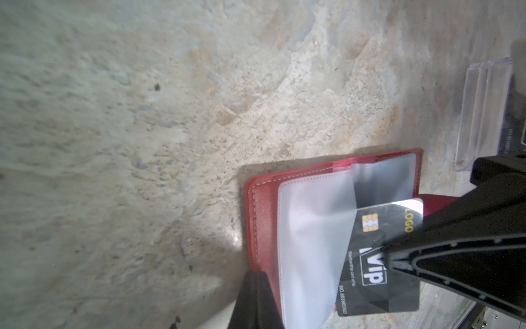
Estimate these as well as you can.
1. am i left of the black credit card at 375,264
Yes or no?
yes
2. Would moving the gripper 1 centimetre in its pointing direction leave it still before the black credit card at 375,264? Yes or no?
yes
